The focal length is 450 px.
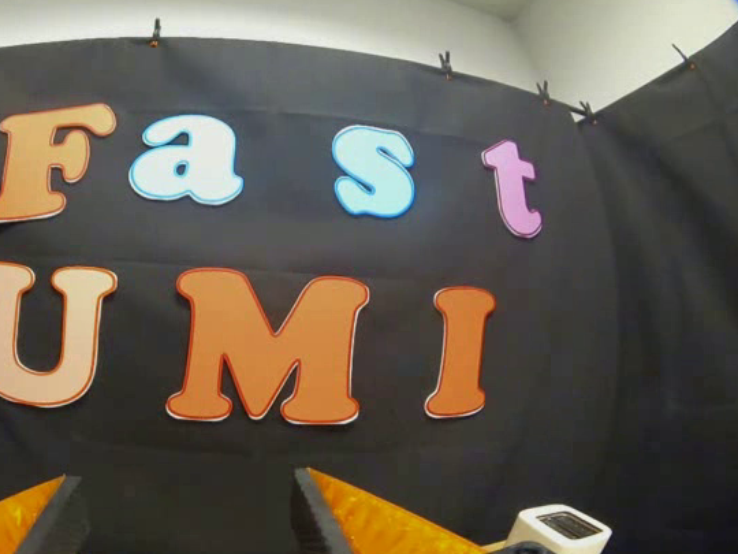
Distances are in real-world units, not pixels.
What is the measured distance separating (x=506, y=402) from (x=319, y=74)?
0.958 meters

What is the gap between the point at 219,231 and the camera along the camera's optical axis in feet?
2.573

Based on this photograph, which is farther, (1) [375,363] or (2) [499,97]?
(2) [499,97]

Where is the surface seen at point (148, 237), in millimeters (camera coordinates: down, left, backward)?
(-87, 405, -733)

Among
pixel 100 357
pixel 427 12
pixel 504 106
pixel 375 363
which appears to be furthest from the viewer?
pixel 427 12

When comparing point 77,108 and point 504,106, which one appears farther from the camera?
point 504,106

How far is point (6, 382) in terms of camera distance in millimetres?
577

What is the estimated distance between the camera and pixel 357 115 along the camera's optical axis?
0.970 m

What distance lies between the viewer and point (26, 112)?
0.700 m

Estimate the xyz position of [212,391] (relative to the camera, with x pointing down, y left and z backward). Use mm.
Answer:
(239, 271, -728)

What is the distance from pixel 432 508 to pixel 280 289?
61.4cm

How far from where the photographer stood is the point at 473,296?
94.1cm

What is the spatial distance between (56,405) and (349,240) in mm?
677

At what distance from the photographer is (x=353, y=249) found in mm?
873

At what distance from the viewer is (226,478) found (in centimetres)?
72.4

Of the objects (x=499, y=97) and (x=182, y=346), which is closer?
(x=182, y=346)

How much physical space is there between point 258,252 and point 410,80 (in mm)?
684

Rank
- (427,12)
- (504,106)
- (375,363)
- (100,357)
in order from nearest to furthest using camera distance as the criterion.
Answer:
1. (100,357)
2. (375,363)
3. (504,106)
4. (427,12)

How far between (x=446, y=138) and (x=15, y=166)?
99.6cm

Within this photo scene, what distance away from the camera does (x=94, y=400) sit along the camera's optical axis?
2.116 feet

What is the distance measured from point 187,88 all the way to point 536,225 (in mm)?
923

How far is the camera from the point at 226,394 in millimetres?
740

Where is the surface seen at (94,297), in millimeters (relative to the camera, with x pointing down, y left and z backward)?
(43, 485, -668)
